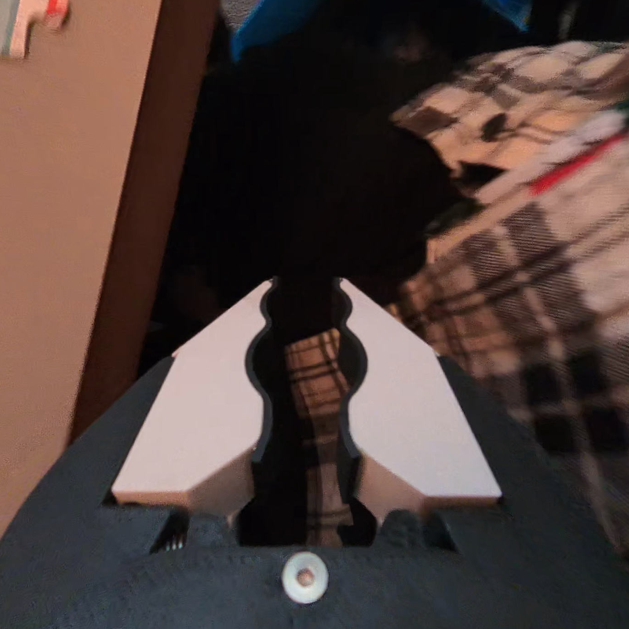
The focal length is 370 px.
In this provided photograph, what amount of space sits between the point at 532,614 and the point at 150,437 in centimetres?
6.7

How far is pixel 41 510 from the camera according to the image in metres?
0.059

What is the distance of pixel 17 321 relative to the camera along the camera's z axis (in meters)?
0.120

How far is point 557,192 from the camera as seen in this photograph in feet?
0.417

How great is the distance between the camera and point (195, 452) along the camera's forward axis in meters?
0.069

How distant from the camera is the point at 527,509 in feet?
0.200

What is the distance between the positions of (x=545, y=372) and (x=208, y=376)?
11.2cm

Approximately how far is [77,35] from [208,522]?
0.476 ft

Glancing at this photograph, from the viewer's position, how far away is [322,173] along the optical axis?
226 millimetres

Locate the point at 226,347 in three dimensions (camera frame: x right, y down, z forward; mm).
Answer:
(-23, 9, 97)

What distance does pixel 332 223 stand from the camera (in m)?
0.225

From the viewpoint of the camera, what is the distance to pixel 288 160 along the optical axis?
0.230m

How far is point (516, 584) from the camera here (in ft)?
0.168

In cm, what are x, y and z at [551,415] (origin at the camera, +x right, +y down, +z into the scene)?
(8.0, 3.4, 12.5)

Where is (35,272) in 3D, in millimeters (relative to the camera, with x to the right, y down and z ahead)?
(-91, -14, 119)

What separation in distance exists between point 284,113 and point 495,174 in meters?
0.135

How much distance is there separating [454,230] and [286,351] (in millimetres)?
114

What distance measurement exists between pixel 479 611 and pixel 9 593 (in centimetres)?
6.3
